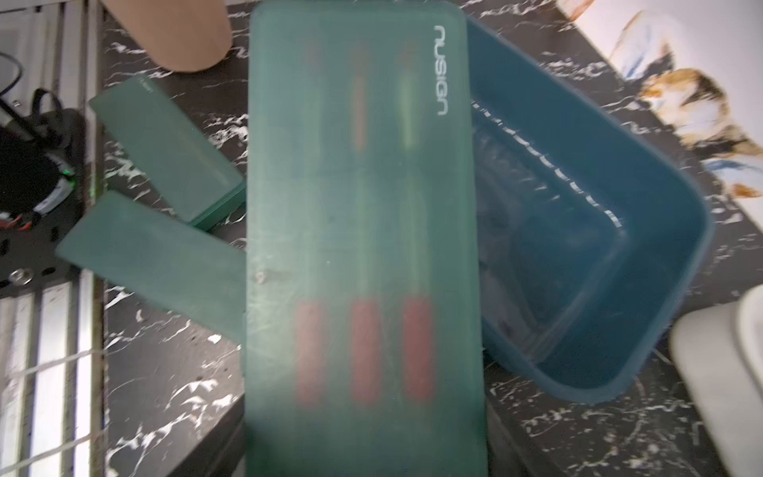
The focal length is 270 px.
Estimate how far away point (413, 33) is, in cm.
8.7
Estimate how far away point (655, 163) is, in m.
0.258
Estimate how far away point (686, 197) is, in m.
0.250
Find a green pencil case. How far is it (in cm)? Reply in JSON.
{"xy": [363, 247], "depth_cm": 7.9}
